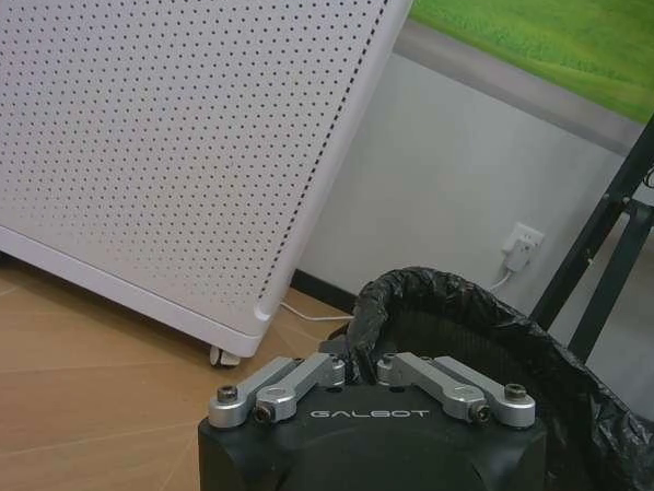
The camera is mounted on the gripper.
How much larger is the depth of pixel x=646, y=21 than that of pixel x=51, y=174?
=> 12.2 inches
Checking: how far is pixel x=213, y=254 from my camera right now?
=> 27.1 inches
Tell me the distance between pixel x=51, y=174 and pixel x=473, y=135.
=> 36.4 inches
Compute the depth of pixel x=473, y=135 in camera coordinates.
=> 43.3 inches
